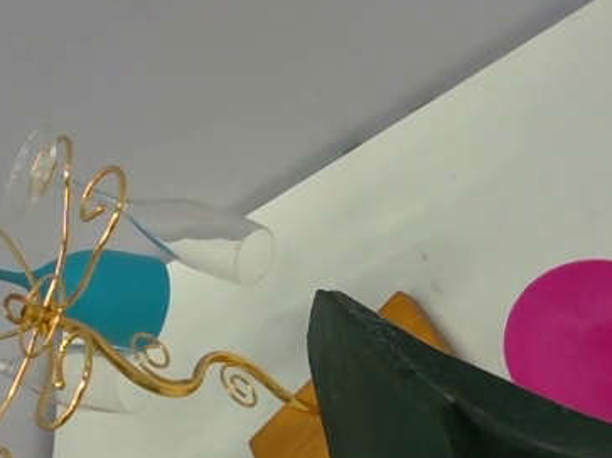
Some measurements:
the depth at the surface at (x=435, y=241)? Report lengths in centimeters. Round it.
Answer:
68cm.
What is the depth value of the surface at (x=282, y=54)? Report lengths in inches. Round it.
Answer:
27in.
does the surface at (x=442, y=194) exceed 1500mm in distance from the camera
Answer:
No.
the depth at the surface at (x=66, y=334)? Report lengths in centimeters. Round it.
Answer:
47cm.
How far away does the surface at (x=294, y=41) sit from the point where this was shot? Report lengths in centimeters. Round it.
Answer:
68cm.
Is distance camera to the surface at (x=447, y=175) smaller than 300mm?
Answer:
No.
